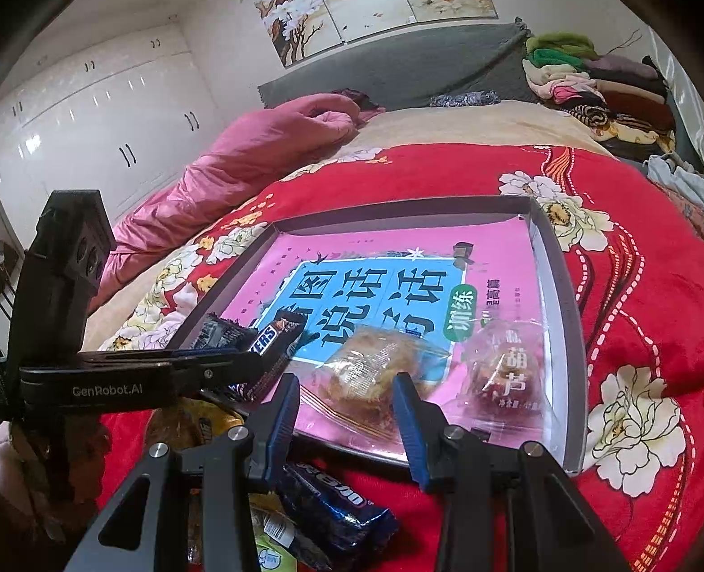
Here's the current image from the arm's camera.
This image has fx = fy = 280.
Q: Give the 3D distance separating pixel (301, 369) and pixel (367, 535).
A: 123 mm
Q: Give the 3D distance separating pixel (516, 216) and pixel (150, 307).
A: 509 mm
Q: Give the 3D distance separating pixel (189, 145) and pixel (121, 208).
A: 921 mm
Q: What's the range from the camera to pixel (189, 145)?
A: 2103 mm
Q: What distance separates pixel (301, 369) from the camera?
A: 180 mm
